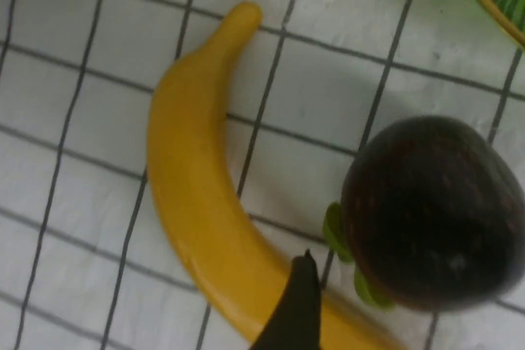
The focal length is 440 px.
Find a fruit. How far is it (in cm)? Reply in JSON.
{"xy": [437, 221], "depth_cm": 13.8}
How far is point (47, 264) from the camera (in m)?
0.23
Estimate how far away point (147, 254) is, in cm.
21.9
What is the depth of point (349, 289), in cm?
19.8
